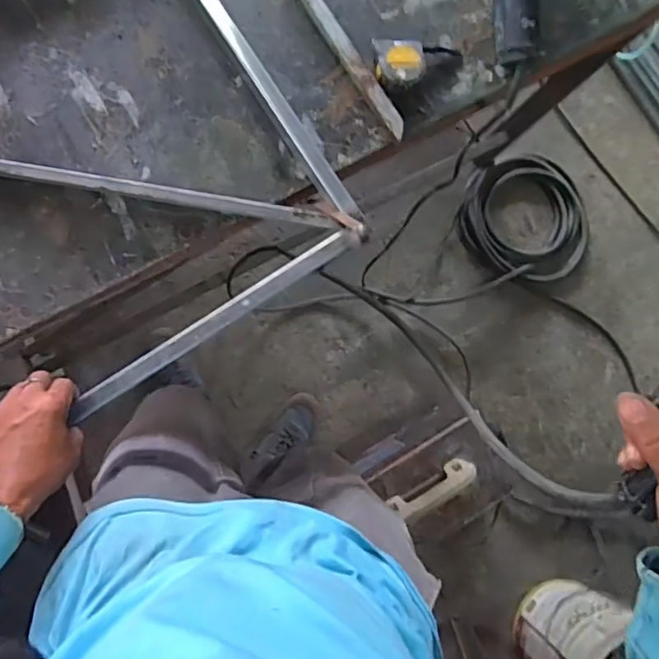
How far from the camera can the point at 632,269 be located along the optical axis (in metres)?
1.515

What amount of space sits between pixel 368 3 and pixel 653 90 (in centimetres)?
117.5

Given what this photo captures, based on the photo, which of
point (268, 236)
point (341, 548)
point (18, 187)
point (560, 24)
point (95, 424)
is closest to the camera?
point (341, 548)

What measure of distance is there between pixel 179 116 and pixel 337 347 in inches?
32.10

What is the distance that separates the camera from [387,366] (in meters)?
1.402

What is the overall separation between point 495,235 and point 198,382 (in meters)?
0.834

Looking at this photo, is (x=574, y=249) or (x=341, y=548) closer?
(x=341, y=548)

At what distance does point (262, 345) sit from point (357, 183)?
46.4cm

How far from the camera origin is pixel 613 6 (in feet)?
2.320

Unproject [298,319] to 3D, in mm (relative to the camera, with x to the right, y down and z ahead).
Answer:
(-77, -29, 1375)

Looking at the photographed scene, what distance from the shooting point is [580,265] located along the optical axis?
4.940 feet

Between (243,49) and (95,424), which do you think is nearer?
(243,49)

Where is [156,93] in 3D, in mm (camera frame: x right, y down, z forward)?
(-213, -291, 650)

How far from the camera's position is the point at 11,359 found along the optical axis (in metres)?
1.104

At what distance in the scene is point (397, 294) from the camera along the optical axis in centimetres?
137.5

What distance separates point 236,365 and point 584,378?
0.885 metres

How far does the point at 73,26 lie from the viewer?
0.640 m

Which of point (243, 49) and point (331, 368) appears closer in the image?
point (243, 49)

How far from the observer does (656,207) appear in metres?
1.516

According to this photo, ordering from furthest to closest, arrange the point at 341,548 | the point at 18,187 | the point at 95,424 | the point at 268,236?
1. the point at 268,236
2. the point at 95,424
3. the point at 18,187
4. the point at 341,548

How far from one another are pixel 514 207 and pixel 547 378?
0.449 metres

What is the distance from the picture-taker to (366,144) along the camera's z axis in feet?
2.238

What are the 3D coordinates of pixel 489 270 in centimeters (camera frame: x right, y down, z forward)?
(40.8, -15.5, 140.8)
